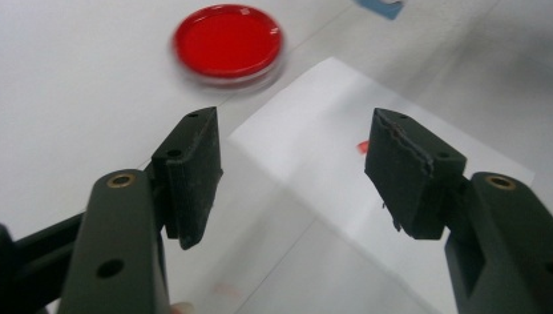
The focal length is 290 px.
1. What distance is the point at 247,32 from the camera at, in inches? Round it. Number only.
8
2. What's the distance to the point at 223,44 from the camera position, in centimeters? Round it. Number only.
20
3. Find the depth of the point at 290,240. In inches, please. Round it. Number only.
6
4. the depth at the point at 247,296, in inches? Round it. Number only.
5
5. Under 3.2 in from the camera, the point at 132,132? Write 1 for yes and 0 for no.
0
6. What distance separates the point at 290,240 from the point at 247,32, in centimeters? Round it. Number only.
15
